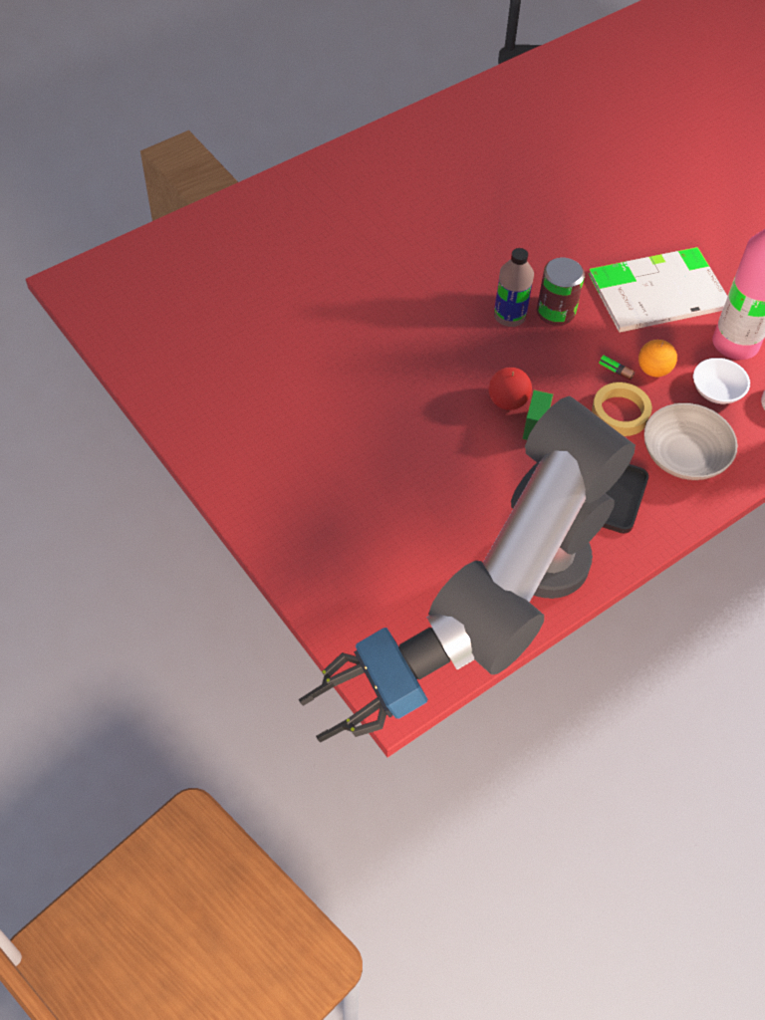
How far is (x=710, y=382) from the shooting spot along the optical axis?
221.9 centimetres

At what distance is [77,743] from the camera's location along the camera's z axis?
8.613 feet

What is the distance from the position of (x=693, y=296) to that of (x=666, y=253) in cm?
11.9

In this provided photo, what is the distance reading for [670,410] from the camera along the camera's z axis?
7.033ft

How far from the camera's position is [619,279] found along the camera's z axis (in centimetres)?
234.4

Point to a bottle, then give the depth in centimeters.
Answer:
[514, 289], 220.5 centimeters

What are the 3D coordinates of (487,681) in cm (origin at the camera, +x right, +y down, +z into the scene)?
(16.2, 26.4, 187.8)

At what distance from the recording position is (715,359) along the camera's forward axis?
87.16 inches

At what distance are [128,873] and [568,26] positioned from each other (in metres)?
3.20

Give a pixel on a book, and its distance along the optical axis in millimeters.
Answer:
(658, 289), 2332 millimeters

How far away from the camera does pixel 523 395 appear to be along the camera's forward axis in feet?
6.99

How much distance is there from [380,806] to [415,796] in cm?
7.9

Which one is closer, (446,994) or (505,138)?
(446,994)

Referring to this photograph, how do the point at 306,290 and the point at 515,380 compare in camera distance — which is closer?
the point at 515,380

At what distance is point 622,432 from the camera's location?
2.14 metres

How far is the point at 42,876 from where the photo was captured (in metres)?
2.47

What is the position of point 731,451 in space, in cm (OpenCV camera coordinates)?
(60.0, -10.0, 210.0)

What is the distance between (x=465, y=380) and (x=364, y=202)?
0.50 metres
